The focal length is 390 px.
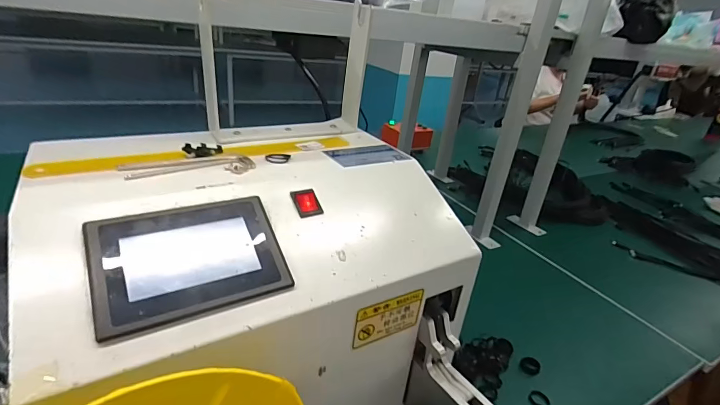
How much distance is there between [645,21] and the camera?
0.86 meters

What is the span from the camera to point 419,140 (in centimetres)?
137.3

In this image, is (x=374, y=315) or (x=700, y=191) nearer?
(x=374, y=315)

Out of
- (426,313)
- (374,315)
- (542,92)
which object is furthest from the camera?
(542,92)

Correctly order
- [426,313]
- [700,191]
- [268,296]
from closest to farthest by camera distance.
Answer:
1. [268,296]
2. [426,313]
3. [700,191]

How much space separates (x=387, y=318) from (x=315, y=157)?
200 millimetres

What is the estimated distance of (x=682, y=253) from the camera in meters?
0.93

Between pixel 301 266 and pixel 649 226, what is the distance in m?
1.10

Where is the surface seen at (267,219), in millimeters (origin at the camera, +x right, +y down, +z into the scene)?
(-85, 16, 359)

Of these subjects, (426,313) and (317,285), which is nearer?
(317,285)

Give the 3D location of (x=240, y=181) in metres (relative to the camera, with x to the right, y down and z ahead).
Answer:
(-0.117, -0.020, 0.380)

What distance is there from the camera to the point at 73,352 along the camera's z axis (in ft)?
0.82

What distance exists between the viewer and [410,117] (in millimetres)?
1040

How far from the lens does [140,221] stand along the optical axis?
0.32 m

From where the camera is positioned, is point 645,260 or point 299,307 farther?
point 645,260

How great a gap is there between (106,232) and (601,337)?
2.745 ft

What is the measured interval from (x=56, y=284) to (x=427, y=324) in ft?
1.06

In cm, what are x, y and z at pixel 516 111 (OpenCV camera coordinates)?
(31.7, -18.4, 78.8)

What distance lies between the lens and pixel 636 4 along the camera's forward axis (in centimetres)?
85.1

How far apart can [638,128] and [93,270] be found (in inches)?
99.14

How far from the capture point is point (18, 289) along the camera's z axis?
26.3 cm

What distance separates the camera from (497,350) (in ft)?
1.94

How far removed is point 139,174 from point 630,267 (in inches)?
38.55
